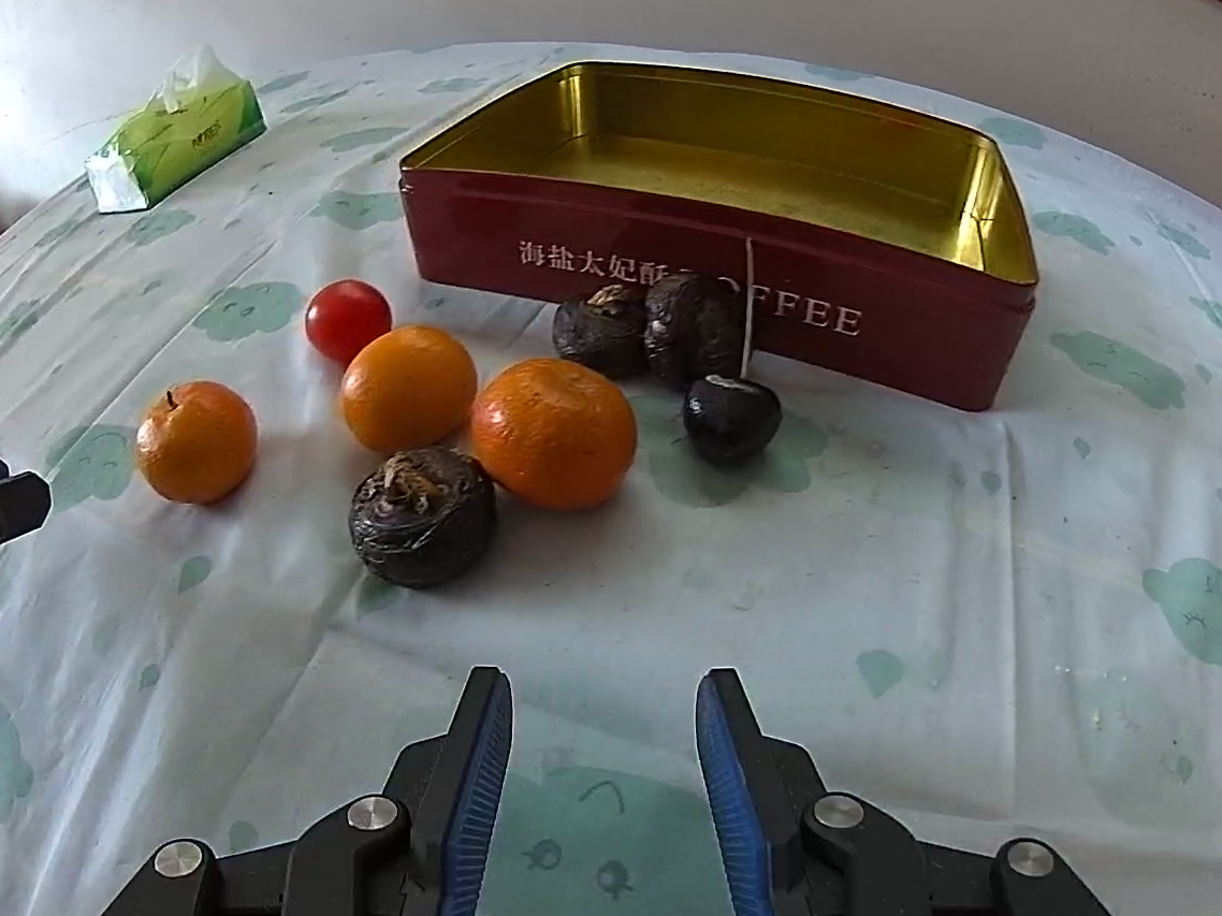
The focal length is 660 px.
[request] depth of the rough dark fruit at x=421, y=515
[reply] about 150 mm
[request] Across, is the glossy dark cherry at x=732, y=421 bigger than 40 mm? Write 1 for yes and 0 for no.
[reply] 0
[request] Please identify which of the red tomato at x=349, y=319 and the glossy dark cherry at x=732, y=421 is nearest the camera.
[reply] the glossy dark cherry
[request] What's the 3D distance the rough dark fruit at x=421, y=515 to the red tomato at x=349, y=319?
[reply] about 99 mm
